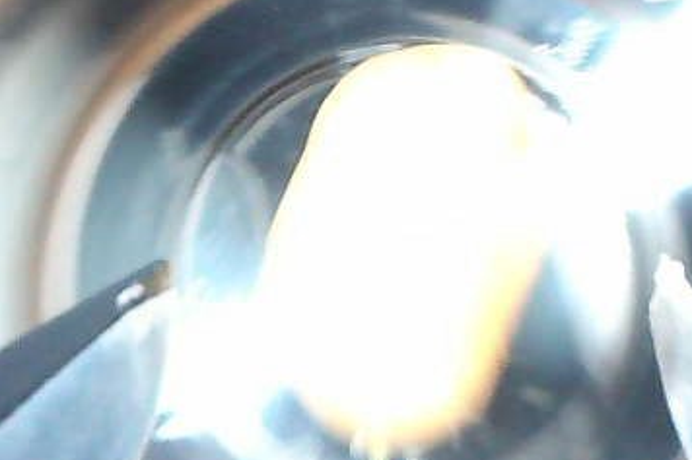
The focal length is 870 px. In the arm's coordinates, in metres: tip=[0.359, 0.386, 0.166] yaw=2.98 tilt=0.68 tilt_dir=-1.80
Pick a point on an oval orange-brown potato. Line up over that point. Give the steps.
Oval orange-brown potato: pixel (401, 231)
Where the gripper would land: (399, 313)
Gap right in the image ≈ 0.000 m
Gap up in the image ≈ 0.016 m
Image right, in the arm's axes = (cos(yaw), sin(yaw)) = (cos(2.98), sin(2.98)) = (-0.987, 0.161)
Image up, in the arm's axes = (-sin(yaw), cos(yaw)) = (-0.161, -0.987)
Move = gap right × image right + gap up × image up = 0.000 × (-0.987, 0.161) + 0.016 × (-0.161, -0.987) = (-0.003, -0.016) m
New position = tip + move = (0.359, 0.386) + (-0.003, -0.016) = (0.356, 0.370) m
Distance to move = √((-0.003)² + (-0.016)²) = 0.016 m
Already lined up (within 0.02 m)? 0.016 < 0.02, so yes
